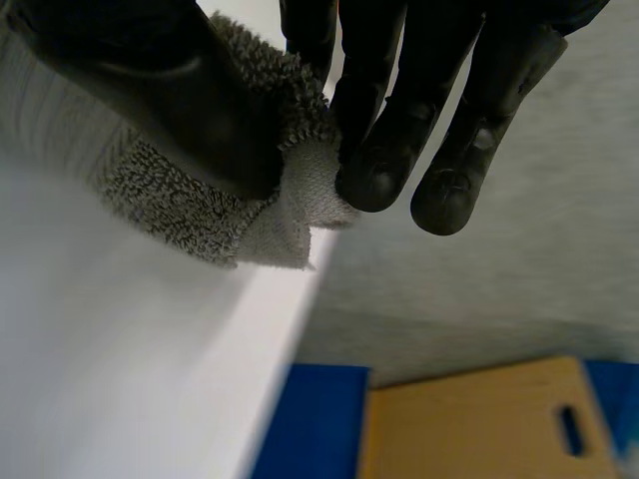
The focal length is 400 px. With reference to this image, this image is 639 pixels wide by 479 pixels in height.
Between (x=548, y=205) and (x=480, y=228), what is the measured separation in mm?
109

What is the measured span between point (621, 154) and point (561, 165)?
0.076 m

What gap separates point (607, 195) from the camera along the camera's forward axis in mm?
603

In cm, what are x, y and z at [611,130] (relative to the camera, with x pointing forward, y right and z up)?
(53.7, 40.7, 14.6)

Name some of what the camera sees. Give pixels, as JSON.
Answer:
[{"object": "tan board", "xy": [479, 420]}]

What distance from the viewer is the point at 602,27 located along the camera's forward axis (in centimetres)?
46.8

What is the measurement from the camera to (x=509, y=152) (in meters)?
0.575

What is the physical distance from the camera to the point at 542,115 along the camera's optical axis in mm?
537

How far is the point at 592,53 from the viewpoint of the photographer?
48.5 cm

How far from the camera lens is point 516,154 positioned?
575 mm

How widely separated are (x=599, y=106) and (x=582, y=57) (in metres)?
0.074

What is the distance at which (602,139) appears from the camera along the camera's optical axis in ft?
1.793

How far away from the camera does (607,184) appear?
590mm

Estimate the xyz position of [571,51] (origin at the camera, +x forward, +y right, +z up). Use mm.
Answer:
(489, 321, 232)

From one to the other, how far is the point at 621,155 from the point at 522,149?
13.8 cm
